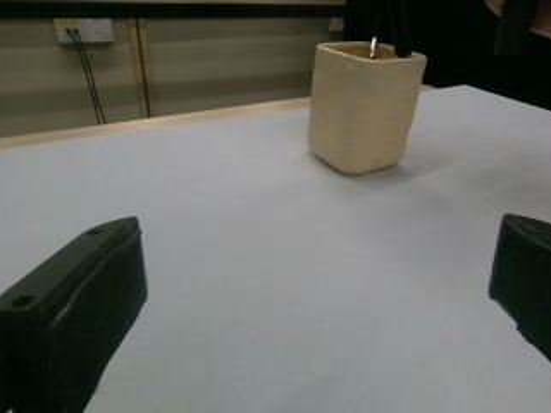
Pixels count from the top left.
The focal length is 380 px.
Question: If you measured straight from the spot at column 315, row 283 to the spot at column 467, row 396 with a ruler, what would you get?
a) 10.0 cm
b) 16.3 cm
c) 26.6 cm
d) 43.3 cm
Answer: a

Question: If I'm looking through this camera, how far away is the spot at column 97, row 346?
a) 6.9 cm
b) 3.7 cm
Answer: a

Question: In this picture, how far from the camera is the spot at column 517, row 269?
a) 1.7 cm
b) 2.9 cm
c) 8.8 cm
d) 5.1 cm
Answer: c

Question: Does the spot at column 467, row 396 or the spot at column 262, row 78 sit farther from the camera?
a) the spot at column 467, row 396
b) the spot at column 262, row 78
Answer: b

Question: From the camera's viewpoint, is the spot at column 524, row 24 closer in than the spot at column 479, row 303?
a) No
b) Yes
Answer: a

Question: How far back from the lens is the spot at column 315, row 283?
a) 6.9 cm
b) 15.8 cm
c) 10.4 cm
d) 23.9 cm
Answer: d

